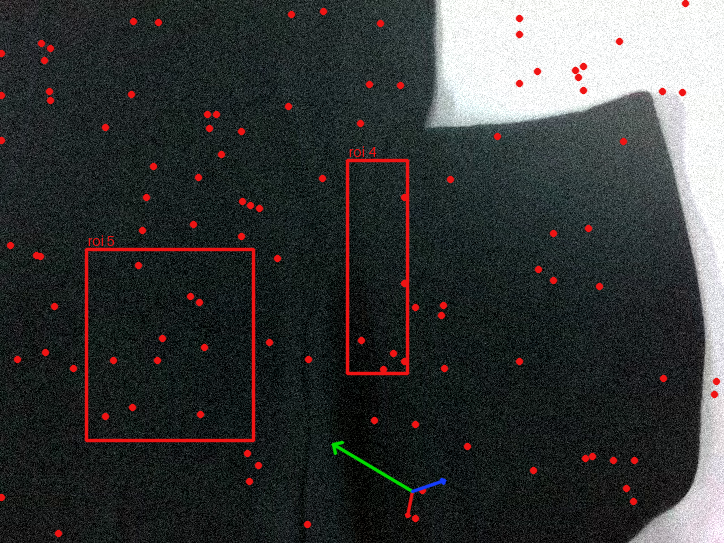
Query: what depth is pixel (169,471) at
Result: 0.268 m
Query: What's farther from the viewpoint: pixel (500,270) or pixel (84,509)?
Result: pixel (84,509)
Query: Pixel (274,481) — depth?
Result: 0.249 m
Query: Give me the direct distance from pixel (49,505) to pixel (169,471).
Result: 0.068 m
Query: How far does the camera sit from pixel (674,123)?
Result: 0.208 m
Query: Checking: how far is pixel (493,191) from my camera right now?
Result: 0.234 m
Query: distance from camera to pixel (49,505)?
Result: 0.295 m
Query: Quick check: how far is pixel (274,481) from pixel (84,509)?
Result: 0.093 m
